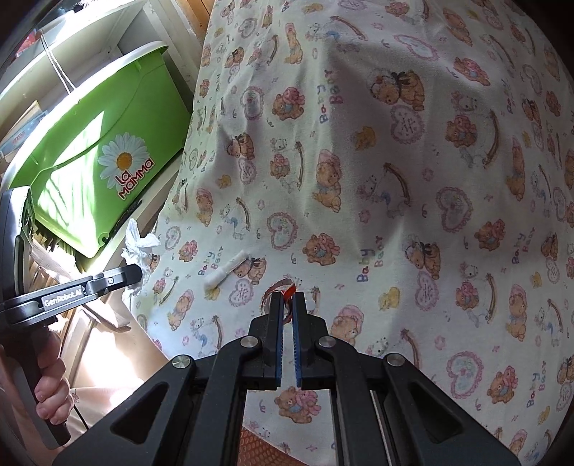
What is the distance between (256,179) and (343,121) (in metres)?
0.113

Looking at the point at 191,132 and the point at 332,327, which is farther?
the point at 191,132

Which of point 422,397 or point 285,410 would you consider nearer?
point 422,397

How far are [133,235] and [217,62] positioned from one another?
267 mm

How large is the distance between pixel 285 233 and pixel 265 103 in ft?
0.419

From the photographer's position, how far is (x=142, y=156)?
1.165ft

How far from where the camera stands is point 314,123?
152mm

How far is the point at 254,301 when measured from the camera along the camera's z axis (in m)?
0.191

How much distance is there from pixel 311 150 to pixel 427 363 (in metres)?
0.184

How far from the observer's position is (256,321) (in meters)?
0.095

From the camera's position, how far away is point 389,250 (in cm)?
15.7

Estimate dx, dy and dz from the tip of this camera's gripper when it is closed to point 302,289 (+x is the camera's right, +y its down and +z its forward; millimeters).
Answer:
(13, 4, 55)

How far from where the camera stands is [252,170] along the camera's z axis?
0.711 feet

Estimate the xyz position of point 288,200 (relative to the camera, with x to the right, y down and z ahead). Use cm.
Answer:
(0.2, -3.8, 20.6)

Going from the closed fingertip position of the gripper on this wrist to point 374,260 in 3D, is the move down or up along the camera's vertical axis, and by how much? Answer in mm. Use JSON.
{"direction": "up", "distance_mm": 21}

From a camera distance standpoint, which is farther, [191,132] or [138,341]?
[138,341]

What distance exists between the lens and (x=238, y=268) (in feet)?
0.725

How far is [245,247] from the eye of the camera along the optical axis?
9.03 inches

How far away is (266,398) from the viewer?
0.449 ft

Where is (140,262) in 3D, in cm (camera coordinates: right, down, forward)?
(-15.0, 2.2, 19.0)

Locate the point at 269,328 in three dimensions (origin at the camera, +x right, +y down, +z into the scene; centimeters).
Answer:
(-0.7, 3.7, 8.9)

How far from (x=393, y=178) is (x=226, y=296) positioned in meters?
0.181

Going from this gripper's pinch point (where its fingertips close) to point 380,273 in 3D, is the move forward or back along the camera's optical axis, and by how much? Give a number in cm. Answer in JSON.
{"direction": "forward", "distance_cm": 2.7}

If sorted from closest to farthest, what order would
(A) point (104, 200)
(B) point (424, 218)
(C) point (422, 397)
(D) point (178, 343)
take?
(C) point (422, 397) → (B) point (424, 218) → (D) point (178, 343) → (A) point (104, 200)

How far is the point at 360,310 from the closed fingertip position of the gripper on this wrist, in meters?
0.063

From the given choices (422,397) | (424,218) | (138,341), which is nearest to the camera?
(422,397)

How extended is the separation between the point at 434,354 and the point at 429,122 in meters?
0.161
